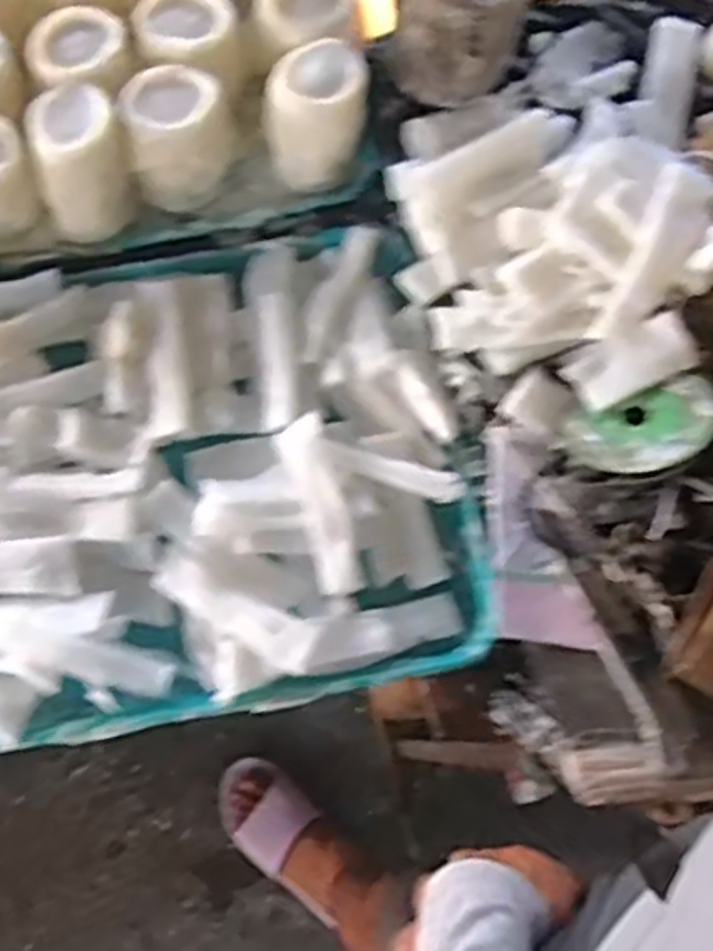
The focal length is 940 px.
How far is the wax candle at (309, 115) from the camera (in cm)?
70.2
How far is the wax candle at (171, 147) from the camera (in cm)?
71.3
